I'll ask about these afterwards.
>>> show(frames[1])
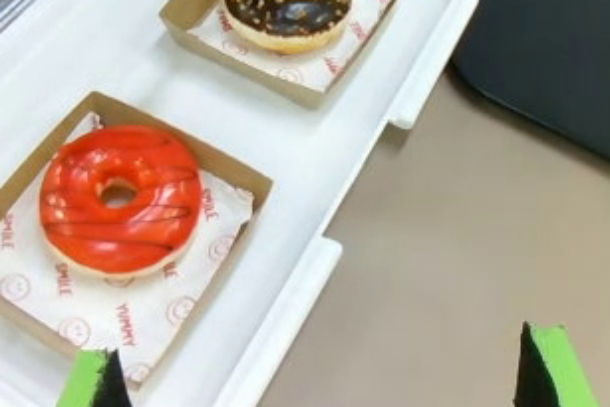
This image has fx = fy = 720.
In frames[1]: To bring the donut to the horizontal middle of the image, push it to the right.
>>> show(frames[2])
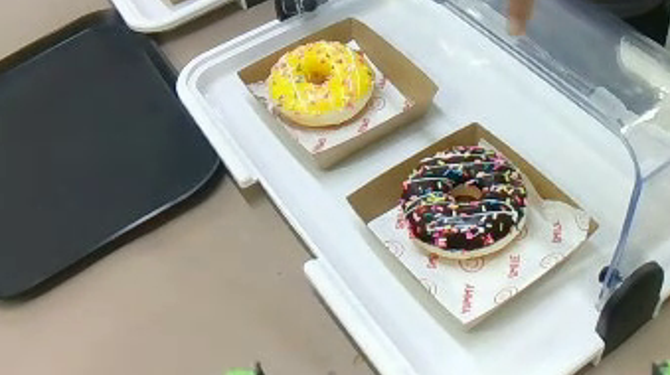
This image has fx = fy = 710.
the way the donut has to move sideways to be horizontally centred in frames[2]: left.
